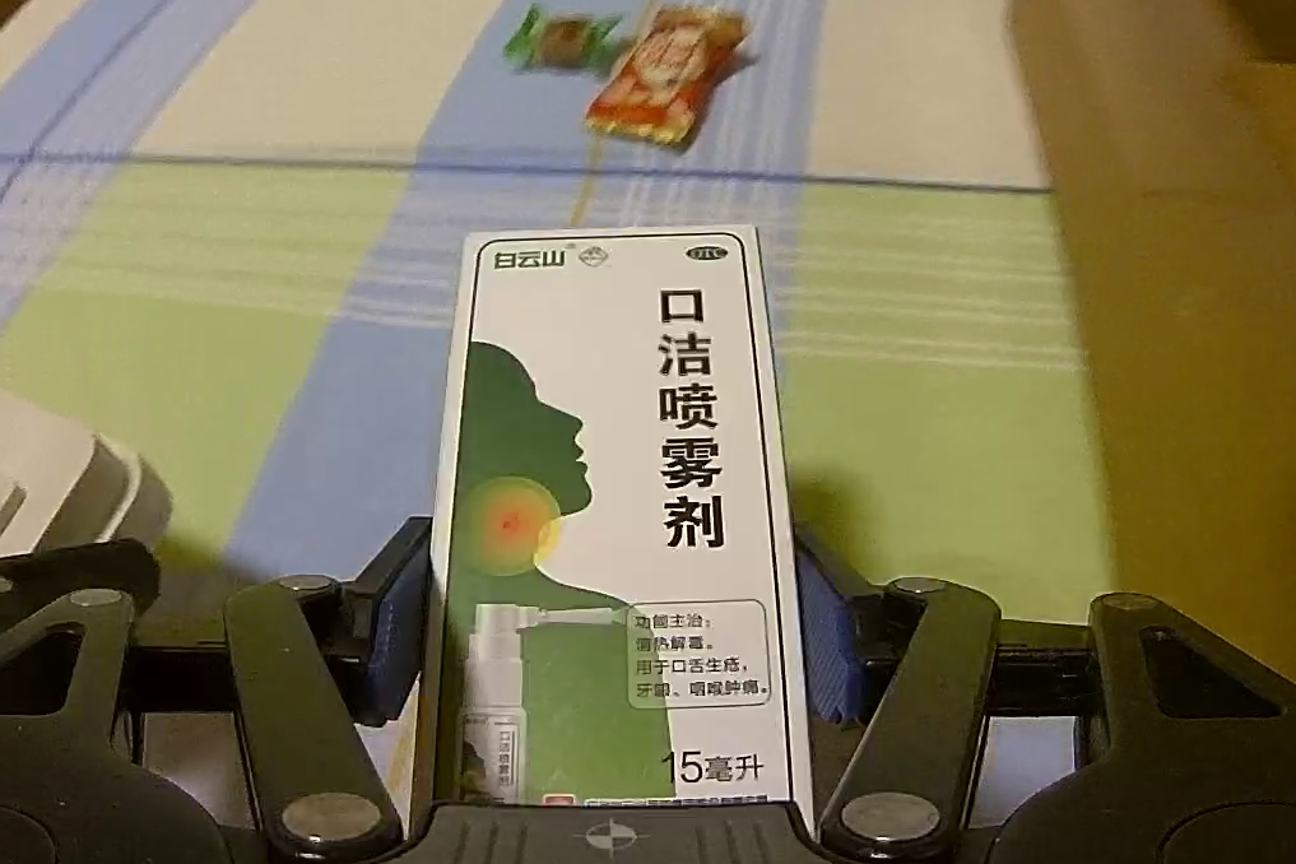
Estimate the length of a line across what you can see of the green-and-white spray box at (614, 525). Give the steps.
Physical size ≈ 4.8 cm
Edge pixels: (434, 535), (787, 516)
Size in pixels = √((787 − 434)² + (535 − 516)²) = 354 px
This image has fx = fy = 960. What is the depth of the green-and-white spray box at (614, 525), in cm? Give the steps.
Distance = focal length × physical size ÷ size in pixels = 960 × 4.8 ÷ 354 = 13.0 cm
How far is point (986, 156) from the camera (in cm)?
31.2
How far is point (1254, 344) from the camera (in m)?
0.13
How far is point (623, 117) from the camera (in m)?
0.34
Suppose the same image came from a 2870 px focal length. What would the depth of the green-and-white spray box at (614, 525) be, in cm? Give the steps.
Distance = focal length × physical size ÷ size in pixels = 2870 × 4.8 ÷ 354 = 38.9 cm
